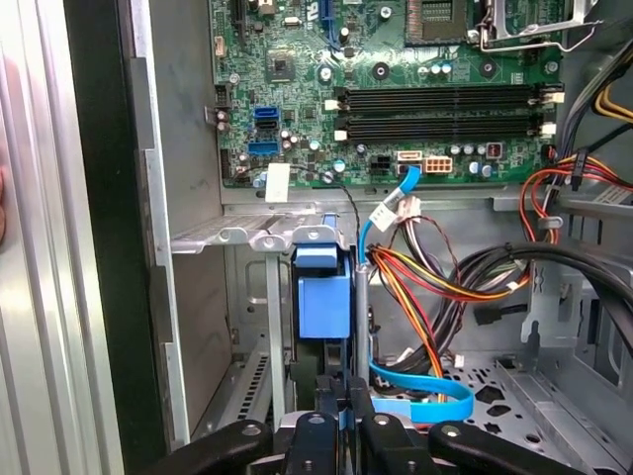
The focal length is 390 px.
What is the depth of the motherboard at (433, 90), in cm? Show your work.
Real size: about 23.7 cm
Edge pixels: (216, 94), (561, 89)
Apparent size = sqrt((561 - 216)^2 + (94 - 89)^2) = 345 px
Depth = focal length * real size / apparent size = 390 * 23.7 / 345 = 26.8 cm
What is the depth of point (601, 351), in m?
0.294
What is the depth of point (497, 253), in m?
0.260
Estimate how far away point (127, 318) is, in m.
0.151
